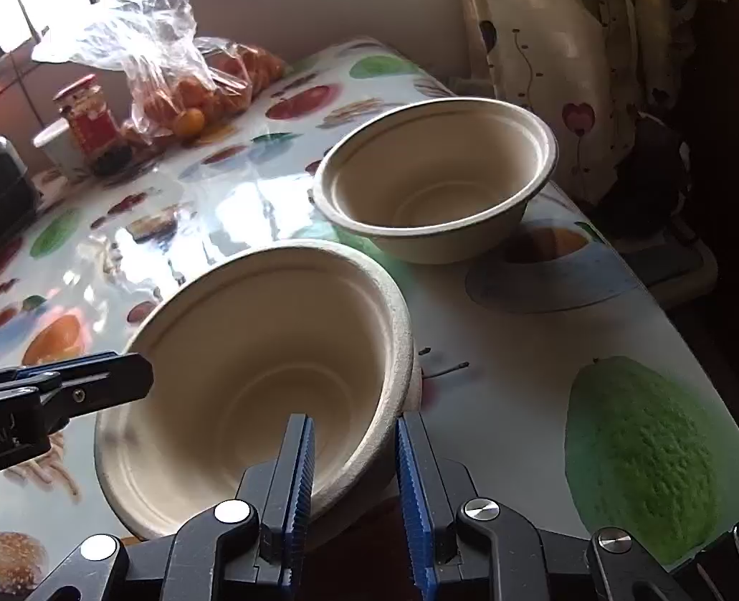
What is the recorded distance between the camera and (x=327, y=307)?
0.183m

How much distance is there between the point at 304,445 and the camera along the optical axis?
0.101 metres

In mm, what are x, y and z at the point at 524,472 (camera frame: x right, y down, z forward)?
(59, 64, 149)

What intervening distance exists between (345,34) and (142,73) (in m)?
0.355

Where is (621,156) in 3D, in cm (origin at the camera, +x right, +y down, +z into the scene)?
(33.7, -19.2, 49.6)

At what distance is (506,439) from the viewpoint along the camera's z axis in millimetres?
161

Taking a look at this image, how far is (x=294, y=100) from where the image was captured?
19.39 inches

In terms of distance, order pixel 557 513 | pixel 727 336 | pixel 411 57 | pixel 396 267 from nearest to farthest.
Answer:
pixel 557 513 < pixel 396 267 < pixel 411 57 < pixel 727 336

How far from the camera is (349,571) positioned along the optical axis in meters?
0.140

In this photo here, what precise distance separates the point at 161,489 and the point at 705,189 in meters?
1.025

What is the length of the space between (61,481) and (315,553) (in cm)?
15.9

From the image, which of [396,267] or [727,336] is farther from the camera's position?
[727,336]

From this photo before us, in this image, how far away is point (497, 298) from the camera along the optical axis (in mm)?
209

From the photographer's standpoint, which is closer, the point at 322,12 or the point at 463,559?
the point at 463,559

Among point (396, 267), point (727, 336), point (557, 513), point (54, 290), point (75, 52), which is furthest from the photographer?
point (727, 336)

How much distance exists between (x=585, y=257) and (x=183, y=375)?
208mm

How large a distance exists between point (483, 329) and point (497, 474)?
70 mm

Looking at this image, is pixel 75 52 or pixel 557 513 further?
pixel 75 52

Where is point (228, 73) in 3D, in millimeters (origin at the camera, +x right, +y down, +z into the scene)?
(-181, -299, 502)

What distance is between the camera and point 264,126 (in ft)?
1.500

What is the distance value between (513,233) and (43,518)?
31.2 cm

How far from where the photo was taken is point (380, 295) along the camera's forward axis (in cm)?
15.1

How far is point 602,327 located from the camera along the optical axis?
184 mm
